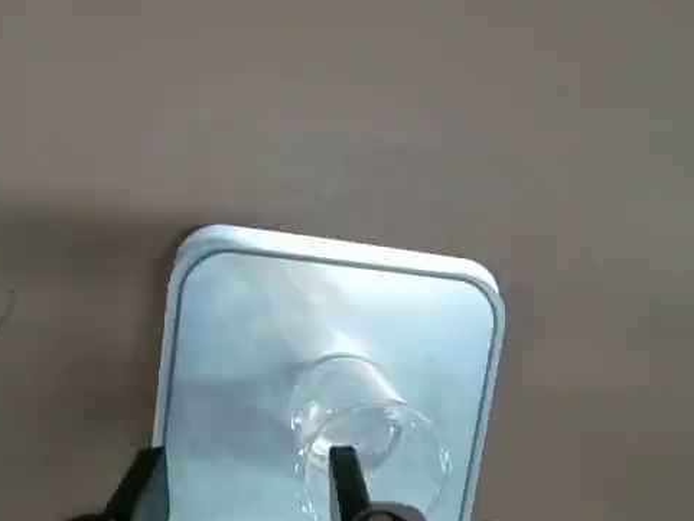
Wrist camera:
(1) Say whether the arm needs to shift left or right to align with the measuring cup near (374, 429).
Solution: right
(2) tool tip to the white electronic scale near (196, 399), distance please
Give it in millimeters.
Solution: 79 mm
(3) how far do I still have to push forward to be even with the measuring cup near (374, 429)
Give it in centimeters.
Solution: 5.1 cm
